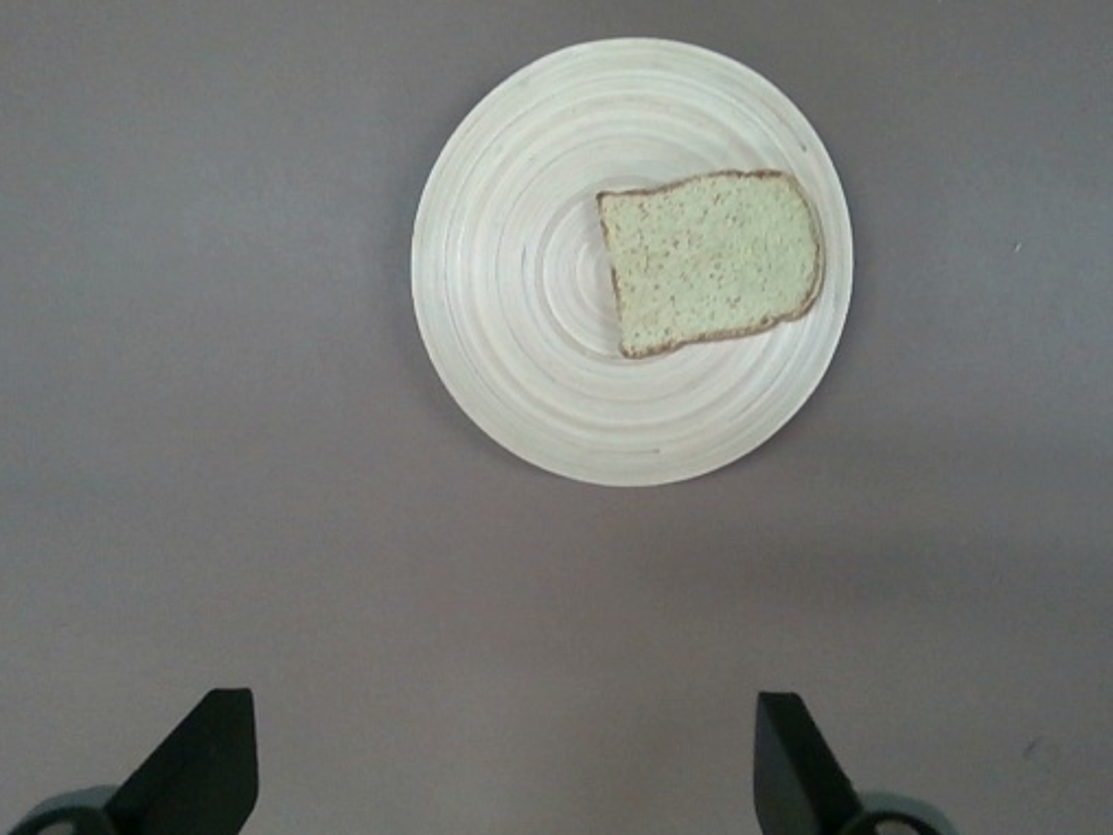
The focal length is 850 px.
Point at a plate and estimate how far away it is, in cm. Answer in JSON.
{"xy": [612, 115], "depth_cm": 58.6}
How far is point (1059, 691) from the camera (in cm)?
64.1
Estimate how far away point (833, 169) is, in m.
0.604
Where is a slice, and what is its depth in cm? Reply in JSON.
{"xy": [715, 253], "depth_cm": 58.1}
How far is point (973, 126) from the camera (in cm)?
59.4
